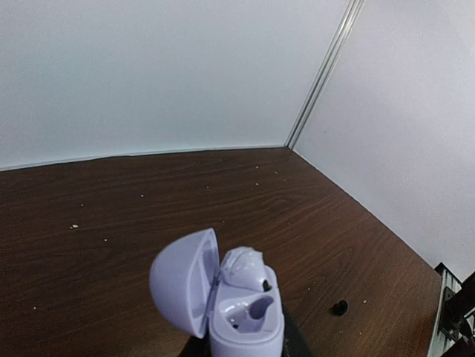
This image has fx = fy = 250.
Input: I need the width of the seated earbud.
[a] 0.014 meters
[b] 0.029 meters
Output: [a] 0.014 meters
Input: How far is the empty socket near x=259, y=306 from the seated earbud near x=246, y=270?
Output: 0.012 meters
